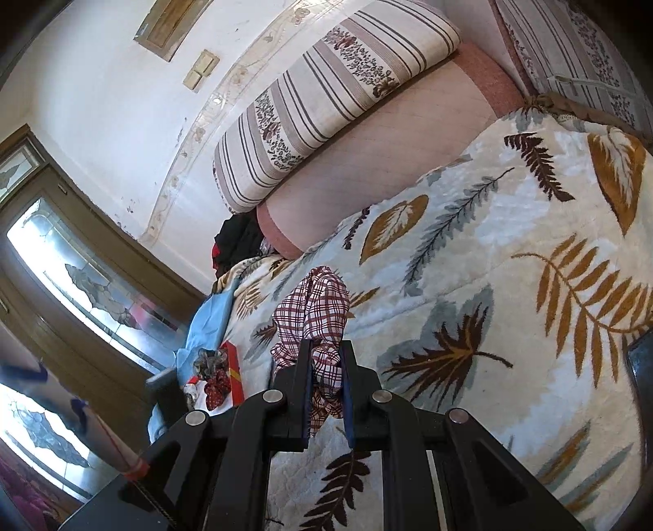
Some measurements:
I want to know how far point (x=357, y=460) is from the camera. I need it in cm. 20.2 centimetres
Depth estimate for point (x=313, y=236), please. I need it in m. 0.671 metres
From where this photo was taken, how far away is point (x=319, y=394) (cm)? 10.0 centimetres
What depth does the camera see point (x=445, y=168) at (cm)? 41.0 centimetres
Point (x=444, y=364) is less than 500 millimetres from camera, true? yes
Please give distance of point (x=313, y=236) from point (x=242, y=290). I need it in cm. 30.3 centimetres
